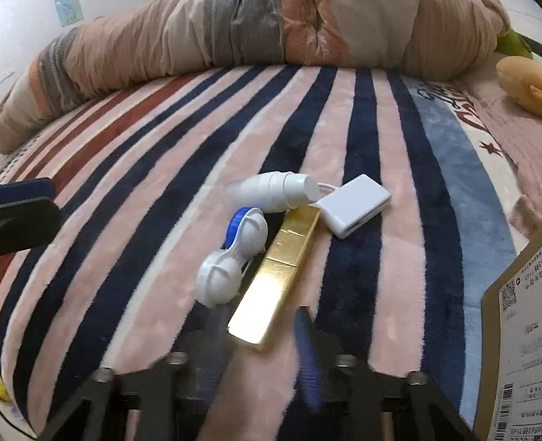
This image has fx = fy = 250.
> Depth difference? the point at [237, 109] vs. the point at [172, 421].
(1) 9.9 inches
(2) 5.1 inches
1
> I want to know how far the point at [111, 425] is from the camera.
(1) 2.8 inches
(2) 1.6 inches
2
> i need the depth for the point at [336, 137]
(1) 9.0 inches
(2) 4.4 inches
1
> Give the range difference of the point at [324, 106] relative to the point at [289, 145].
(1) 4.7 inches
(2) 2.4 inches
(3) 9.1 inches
2
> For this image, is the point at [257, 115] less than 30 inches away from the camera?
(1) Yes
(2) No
1
